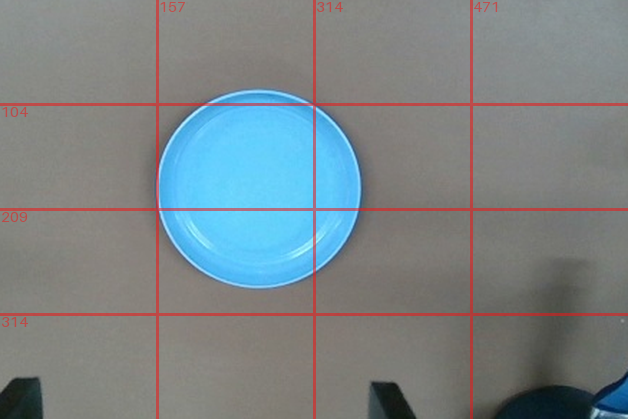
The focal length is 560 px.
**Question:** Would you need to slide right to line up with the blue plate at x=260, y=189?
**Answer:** Yes.

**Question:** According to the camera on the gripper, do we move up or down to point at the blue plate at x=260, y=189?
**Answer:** Up.

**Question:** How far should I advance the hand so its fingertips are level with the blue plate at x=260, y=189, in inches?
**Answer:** ~16 inches.

